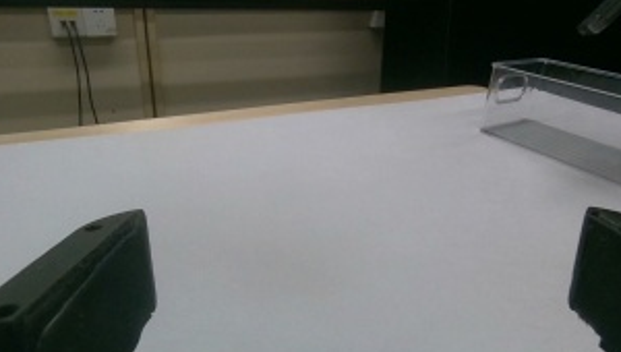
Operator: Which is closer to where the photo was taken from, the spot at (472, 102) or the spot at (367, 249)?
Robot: spot at (367, 249)
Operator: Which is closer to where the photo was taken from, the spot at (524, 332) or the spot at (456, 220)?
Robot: spot at (524, 332)
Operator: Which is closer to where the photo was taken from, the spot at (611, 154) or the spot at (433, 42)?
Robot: spot at (611, 154)
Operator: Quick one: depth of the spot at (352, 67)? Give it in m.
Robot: 1.890
